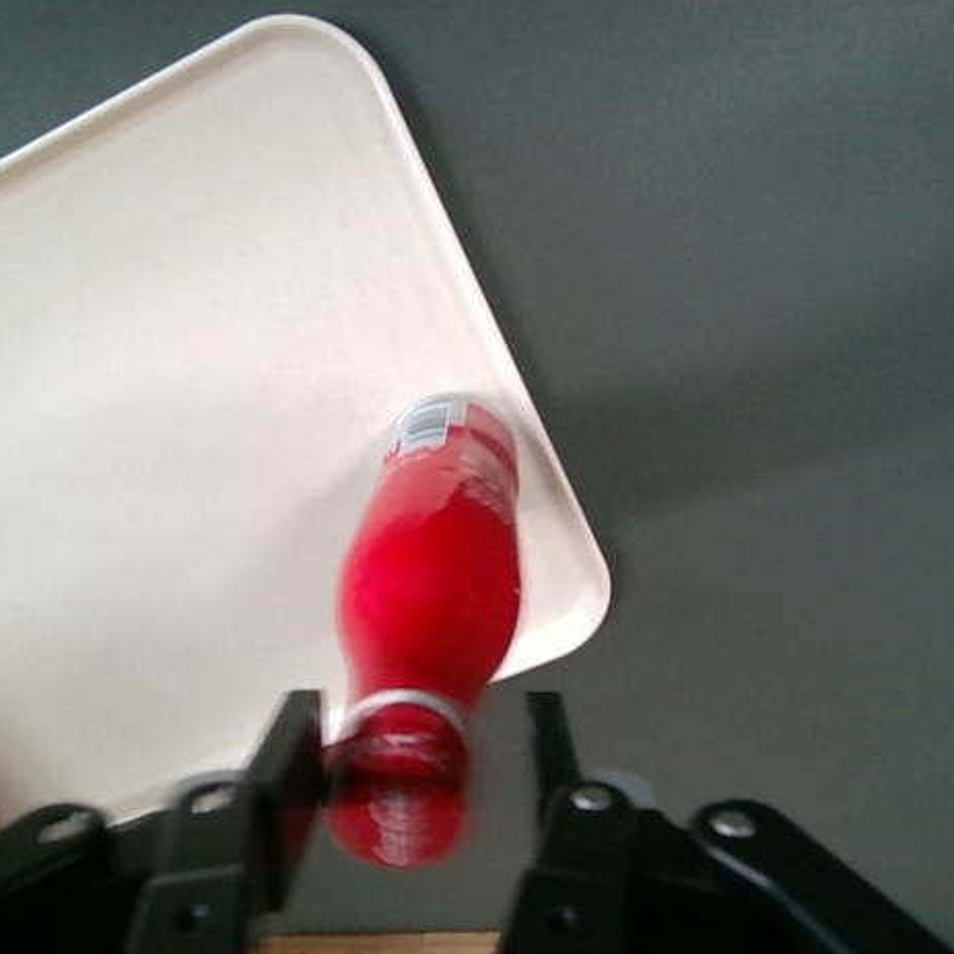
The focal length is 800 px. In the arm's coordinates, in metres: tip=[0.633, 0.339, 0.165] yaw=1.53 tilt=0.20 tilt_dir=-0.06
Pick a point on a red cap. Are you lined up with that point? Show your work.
Red cap: at (396, 804)
Spot straight below the gripper: (412, 733)
Error right in the image ≈ -0.002 m
Error up in the image ≈ -0.005 m
Image right, in the arm's axes = (cos(yaw), sin(yaw)) = (cos(1.53), sin(1.53)) = (0.041, 0.999)
Image up, in the arm's axes = (-sin(yaw), cos(yaw)) = (-0.999, 0.041)
Move = error right × image right + error up × image up = -0.002 × (0.041, 0.999) + (-0.005) × (-0.999, 0.041) = (0.005, -0.002) m
Goal = tip + move = (0.633, 0.339) + (0.005, -0.002) = (0.638, 0.337) m
Length of the move = √(0.005² + (-0.002)²) = 0.005 m
Lined up (within 0.02 m)? 0.005 < 0.02, so yes
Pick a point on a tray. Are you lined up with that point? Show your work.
Tray: at (104, 386)
Spot straight below the gripper: (412, 733)
Error right in the image ≈ -0.130 m
Error up in the image ≈ 0.031 m
Image right, in the arm's axes = (cos(yaw), sin(yaw)) = (cos(1.53), sin(1.53)) = (0.041, 0.999)
Image up, in the arm's axes = (-sin(yaw), cos(yaw)) = (-0.999, 0.041)
Move = error right × image right + error up × image up = -0.130 × (0.041, 0.999) + 0.031 × (-0.999, 0.041) = (-0.036, -0.129) m
Goal = tip + move = (0.633, 0.339) + (-0.036, -0.129) = (0.597, 0.210) m
Length of the move = √((-0.036)² + (-0.129)²) = 0.134 m
Lined up (within 0.02 m)? 0.134 ≥ 0.02, so no
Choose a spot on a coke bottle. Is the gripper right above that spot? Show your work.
Coke bottle: at (427, 582)
Spot straight below the gripper: (412, 733)
Error right in the image ≈ 0.001 m
Error up in the image ≈ 0.013 m
Image right, in the arm's axes = (cos(yaw), sin(yaw)) = (cos(1.53), sin(1.53)) = (0.041, 0.999)
Image up, in the arm's axes = (-sin(yaw), cos(yaw)) = (-0.999, 0.041)
Move = error right × image right + error up × image up = 0.001 × (0.041, 0.999) + 0.013 × (-0.999, 0.041) = (-0.013, 0.002) m
Goal = tip + move = (0.633, 0.339) + (-0.013, 0.002) = (0.620, 0.341) m
Length of the move = √((-0.013)² + 0.002²) = 0.013 m
Lined up (within 0.02 m)? 0.013 < 0.02, so yes
